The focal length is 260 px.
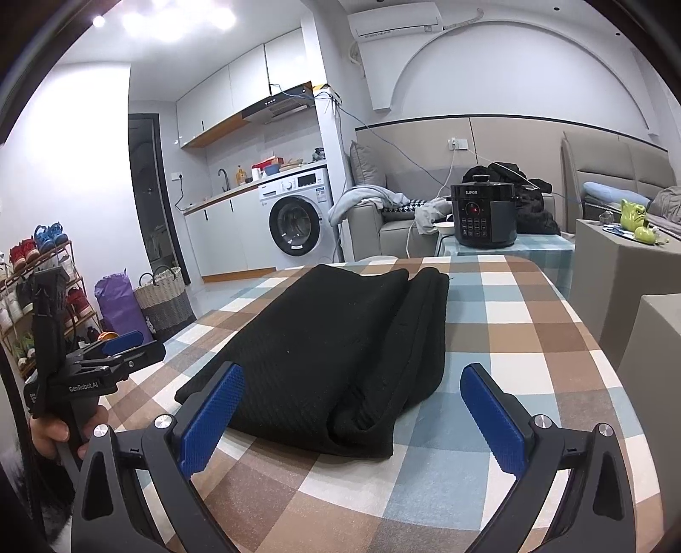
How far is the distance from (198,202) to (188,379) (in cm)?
277.4

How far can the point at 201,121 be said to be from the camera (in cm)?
206.4

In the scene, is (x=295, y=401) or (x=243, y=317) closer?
(x=295, y=401)

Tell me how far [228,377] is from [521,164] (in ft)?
9.85

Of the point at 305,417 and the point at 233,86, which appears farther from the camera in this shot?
the point at 233,86

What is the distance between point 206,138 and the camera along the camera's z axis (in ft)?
7.54

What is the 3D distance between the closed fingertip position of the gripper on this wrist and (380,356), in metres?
0.16

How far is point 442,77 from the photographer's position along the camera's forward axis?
187.0 cm

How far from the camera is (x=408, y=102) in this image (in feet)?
6.85

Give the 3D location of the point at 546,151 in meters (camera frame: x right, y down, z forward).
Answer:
(2.080, -1.509, 1.880)

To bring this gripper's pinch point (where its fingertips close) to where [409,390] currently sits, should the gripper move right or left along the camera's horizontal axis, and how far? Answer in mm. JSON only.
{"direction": "right", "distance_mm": 50}

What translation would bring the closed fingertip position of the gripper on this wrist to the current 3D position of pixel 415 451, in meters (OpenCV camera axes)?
(0.051, 0.090, 0.048)

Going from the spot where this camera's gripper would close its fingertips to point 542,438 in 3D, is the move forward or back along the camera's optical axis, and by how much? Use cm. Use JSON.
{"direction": "back", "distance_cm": 7.5}

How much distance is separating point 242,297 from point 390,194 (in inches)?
61.21

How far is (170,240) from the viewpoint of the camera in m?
2.33

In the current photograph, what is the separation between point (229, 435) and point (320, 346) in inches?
6.24

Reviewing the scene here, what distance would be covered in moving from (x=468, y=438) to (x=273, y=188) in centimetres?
226.3

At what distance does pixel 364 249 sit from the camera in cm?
185.7

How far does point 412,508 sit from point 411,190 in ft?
8.32

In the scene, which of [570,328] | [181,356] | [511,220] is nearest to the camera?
[570,328]

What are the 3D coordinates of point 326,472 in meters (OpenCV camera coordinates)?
(-0.020, 0.143, 0.172)

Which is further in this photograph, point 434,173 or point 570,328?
point 434,173

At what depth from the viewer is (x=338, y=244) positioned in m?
2.10

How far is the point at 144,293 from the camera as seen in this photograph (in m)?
1.22

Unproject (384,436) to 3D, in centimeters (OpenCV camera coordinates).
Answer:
(2.5, 10.8, 17.5)

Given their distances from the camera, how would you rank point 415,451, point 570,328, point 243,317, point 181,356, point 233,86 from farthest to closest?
1. point 233,86
2. point 243,317
3. point 181,356
4. point 570,328
5. point 415,451

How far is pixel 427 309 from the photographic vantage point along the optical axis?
35.1 cm
